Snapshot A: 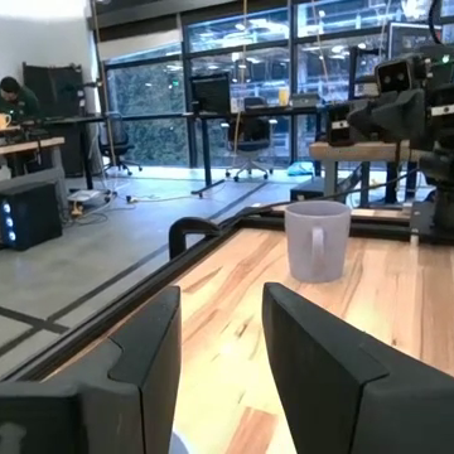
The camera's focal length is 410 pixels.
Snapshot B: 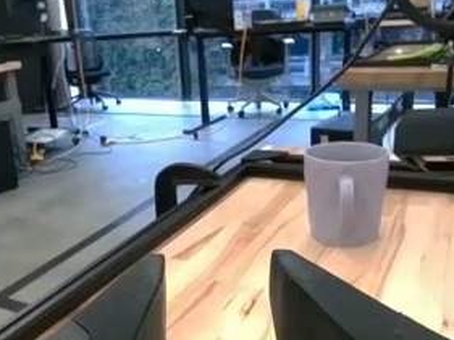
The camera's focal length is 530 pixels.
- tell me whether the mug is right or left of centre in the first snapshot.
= right
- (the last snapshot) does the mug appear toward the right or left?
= right
